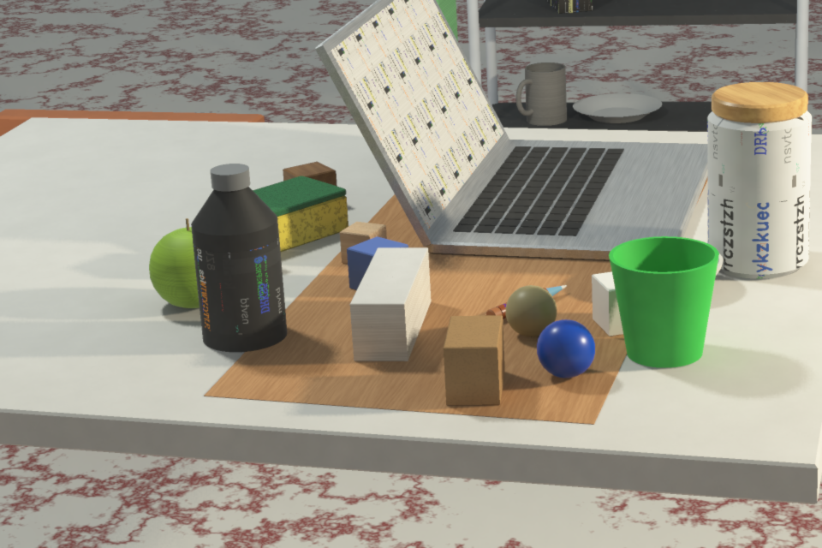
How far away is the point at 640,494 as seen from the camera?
258.3 centimetres

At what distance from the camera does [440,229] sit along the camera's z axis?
5.429ft

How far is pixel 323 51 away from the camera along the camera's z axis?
1.590 m

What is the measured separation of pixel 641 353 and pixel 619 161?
0.480m

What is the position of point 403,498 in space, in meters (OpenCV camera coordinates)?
(-0.010, 0.316, 2.611)

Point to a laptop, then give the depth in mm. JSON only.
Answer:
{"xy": [489, 170], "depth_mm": 1814}

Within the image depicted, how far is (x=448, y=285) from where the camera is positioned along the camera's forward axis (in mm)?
1556

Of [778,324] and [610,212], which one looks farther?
[610,212]

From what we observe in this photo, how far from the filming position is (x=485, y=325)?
4.413 ft

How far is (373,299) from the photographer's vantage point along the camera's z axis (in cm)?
140.3

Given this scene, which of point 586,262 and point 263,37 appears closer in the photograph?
point 586,262

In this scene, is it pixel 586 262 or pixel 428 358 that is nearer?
pixel 428 358

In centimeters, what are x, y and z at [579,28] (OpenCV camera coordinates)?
(48.0, -69.9, 528.8)

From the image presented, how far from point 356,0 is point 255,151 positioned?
3.929m

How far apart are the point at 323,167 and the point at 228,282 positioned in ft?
1.201

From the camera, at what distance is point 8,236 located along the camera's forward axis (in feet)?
5.724

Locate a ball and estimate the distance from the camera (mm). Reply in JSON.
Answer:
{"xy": [530, 310], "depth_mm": 1417}

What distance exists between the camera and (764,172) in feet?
4.900

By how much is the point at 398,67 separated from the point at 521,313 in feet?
1.268
